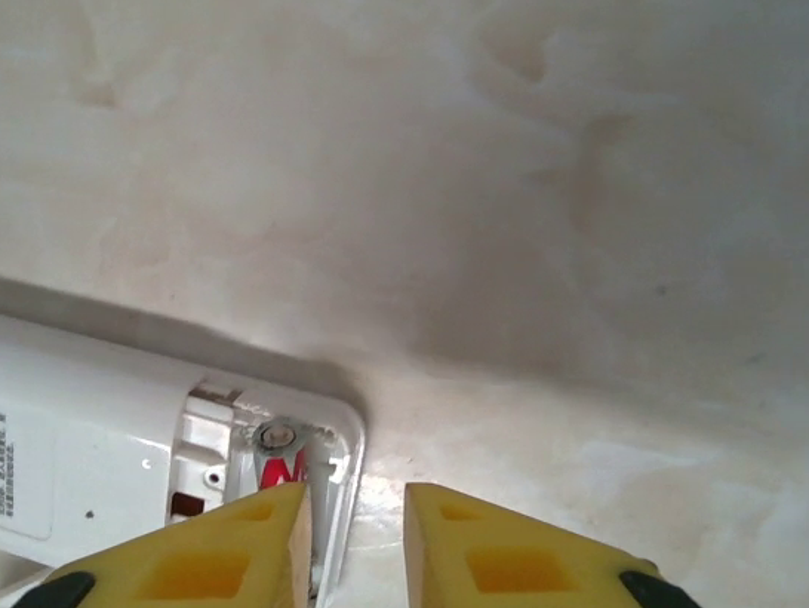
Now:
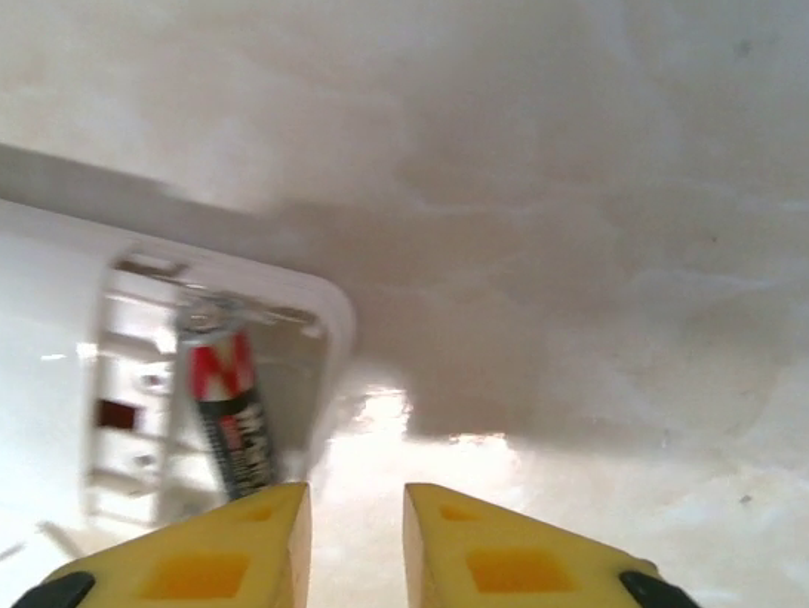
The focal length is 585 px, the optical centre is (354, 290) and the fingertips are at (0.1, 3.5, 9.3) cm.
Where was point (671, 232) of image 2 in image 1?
[612, 414]
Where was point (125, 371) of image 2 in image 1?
[193, 471]
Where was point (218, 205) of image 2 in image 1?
[273, 350]
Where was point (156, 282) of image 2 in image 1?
[216, 405]
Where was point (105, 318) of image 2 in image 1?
[181, 431]
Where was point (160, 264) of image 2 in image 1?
[222, 392]
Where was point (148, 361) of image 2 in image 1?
[210, 464]
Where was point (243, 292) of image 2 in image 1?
[282, 414]
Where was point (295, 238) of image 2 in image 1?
[326, 376]
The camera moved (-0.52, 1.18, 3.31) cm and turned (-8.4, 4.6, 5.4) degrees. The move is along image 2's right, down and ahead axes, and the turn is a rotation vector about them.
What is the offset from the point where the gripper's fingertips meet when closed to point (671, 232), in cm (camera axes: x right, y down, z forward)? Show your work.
Match in image 1: (612, 414)
Lens distortion: small
With the camera's turn undone = (612, 414) rotated by (8.4, -4.6, -5.4) degrees = (560, 303)
Disparity in x = 560 − 671 = -111 px
Pixels from centre = 560 − 354 = 206 px
Depth = (focal length × move right − pixels from centre × move ahead) / disparity = (585 × (-0.52) − 206 × 3.31) / (-111) = (-304.2 − 681.86) / (-111) = -986.06 / (-111) = 8.9 cm
Right of the camera = (x − centre x) × depth / focal length = (671 − 354) × 8.9 / 585 = 4.8 cm
Down from the camera = (y − centre y) × depth / focal length = (232 − 290) × 8.9 / 585 = -0.9 cm
Offset = (right, down, depth) − fingertips = (4.8, -0.9, 8.9) − (0.1, 3.5, 9.3) = (4.7, -4.4, -0.4) cm
Between the fingers? no
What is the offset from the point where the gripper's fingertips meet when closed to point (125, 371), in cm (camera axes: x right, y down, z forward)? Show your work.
Match in image 1: (193, 471)
Lens distortion: small
With the camera's turn undone = (193, 471) rotated by (8.4, -4.6, -5.4) degrees = (162, 400)
Disparity in x = 162 − 125 = 37 px
Pixels from centre = 162 − 354 = -192 px
Depth = (focal length × move right − pixels from centre × move ahead) / disparity = (585 × (-0.52) − (-192) × 3.31) / 37 = (-304.2 − (-635.52)) / 37 = 331.32 / 37 = 9.0 cm
Right of the camera = (x − centre x) × depth / focal length = (125 − 354) × 9.0 / 585 = -3.5 cm
Down from the camera = (y − centre y) × depth / focal length = (371 − 290) × 9.0 / 585 = 1.2 cm
Offset = (right, down, depth) − fingertips = (-3.5, 1.2, 9.0) − (0.1, 3.5, 9.3) = (-3.6, -2.3, -0.3) cm
Between the fingers? no
